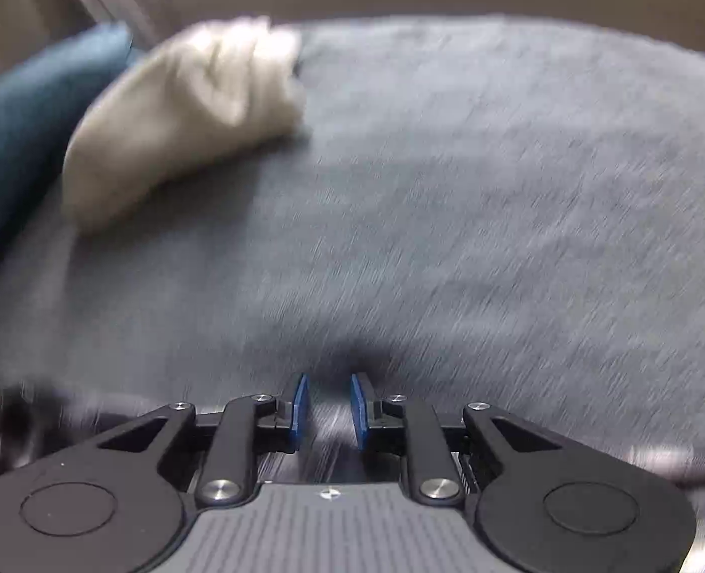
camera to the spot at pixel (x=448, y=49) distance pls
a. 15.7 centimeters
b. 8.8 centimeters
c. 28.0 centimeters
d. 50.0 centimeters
c
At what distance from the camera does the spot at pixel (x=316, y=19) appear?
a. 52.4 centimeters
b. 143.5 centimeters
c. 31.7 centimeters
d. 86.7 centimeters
d
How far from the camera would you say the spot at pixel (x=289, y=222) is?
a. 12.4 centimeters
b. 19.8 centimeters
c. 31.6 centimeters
b
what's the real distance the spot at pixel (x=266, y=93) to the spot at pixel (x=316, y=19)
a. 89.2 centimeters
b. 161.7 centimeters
a
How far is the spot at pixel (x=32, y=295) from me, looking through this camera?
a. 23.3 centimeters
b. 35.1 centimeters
a
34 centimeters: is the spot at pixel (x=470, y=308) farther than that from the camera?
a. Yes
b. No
b
